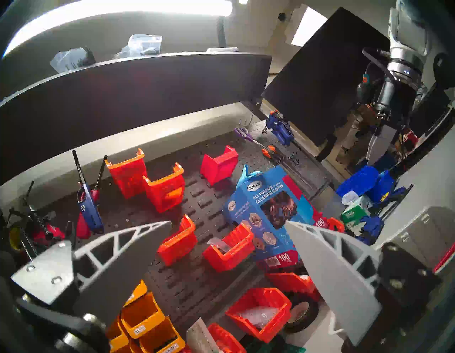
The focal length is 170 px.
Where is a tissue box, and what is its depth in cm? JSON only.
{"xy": [266, 201], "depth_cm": 45.4}
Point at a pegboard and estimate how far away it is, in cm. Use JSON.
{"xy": [188, 289], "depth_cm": 45.8}
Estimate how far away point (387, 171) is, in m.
0.67
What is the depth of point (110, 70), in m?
0.46
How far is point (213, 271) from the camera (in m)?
0.50
